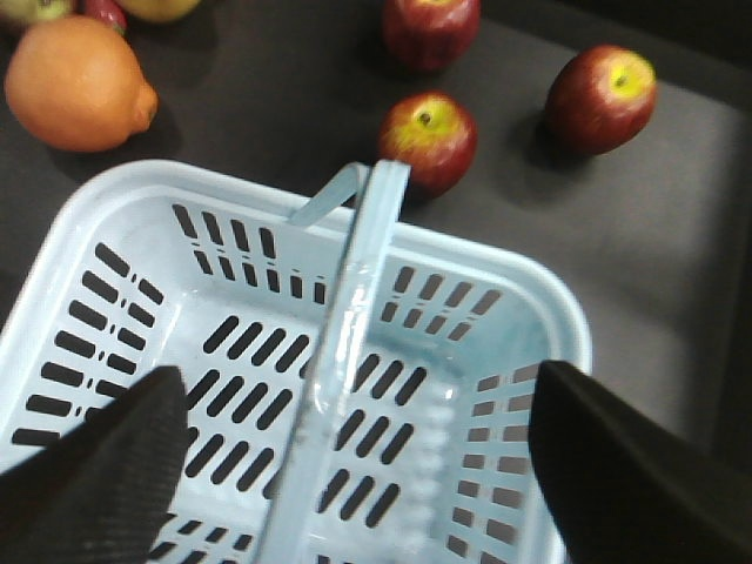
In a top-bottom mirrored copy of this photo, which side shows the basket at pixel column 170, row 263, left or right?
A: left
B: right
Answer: A
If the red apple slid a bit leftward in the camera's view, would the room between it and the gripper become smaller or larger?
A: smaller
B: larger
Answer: A
